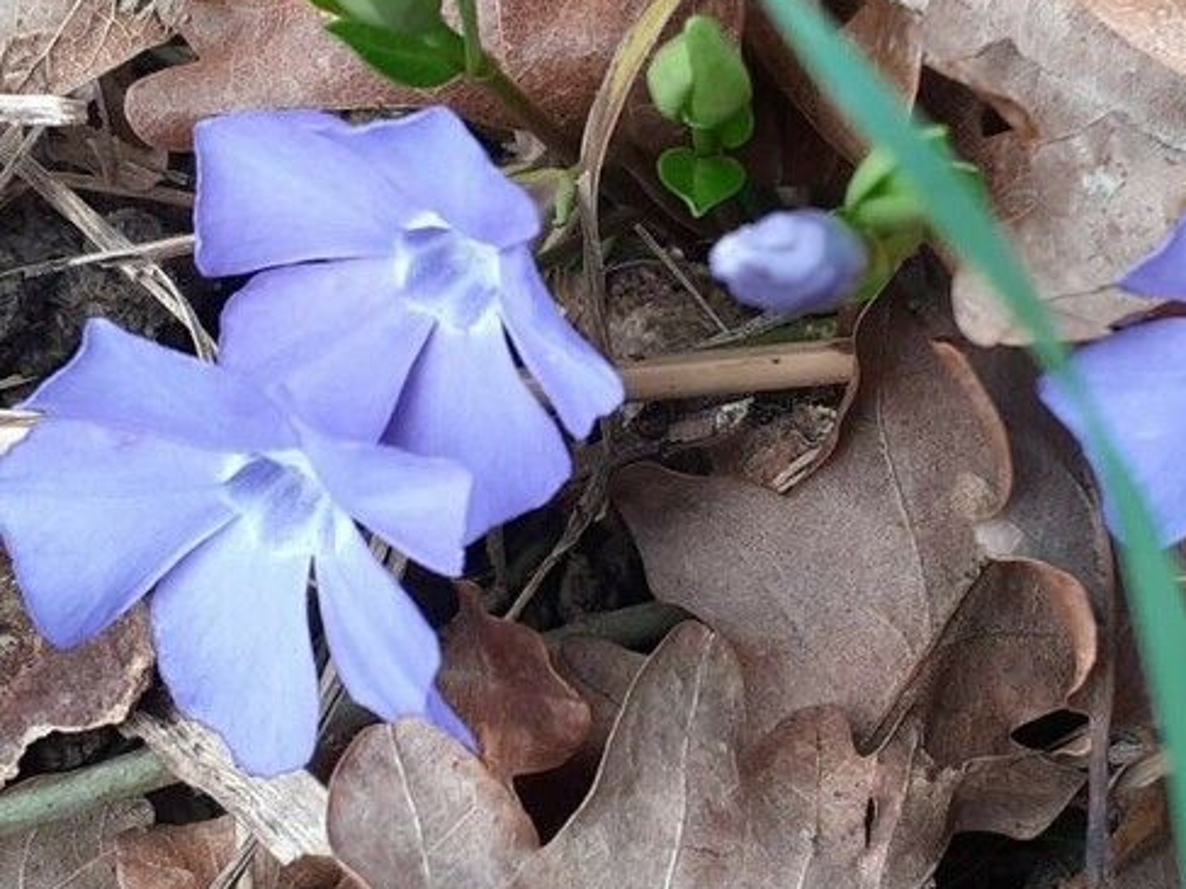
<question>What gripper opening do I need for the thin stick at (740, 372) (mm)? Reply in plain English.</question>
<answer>About 3 millimeters.</answer>
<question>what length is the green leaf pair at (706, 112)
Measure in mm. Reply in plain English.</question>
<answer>Maybe 11 millimeters.</answer>
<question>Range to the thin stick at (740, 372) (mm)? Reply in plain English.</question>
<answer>205 millimeters, roughly.</answer>
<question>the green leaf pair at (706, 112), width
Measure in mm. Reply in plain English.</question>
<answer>About 5 millimeters across.</answer>
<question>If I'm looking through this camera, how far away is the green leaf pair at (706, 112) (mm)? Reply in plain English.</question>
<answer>The depth is 191 millimeters.</answer>
